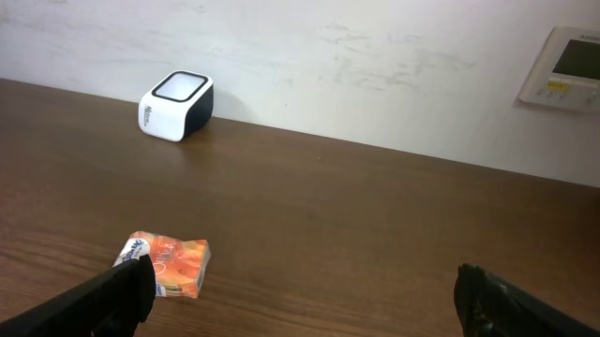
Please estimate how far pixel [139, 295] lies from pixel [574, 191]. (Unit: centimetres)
75.0 centimetres
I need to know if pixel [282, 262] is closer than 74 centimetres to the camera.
yes
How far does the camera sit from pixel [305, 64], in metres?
0.568 metres
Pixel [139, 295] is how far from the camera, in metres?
0.091 metres
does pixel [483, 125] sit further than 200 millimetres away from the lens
yes
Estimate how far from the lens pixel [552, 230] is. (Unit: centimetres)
44.8 centimetres
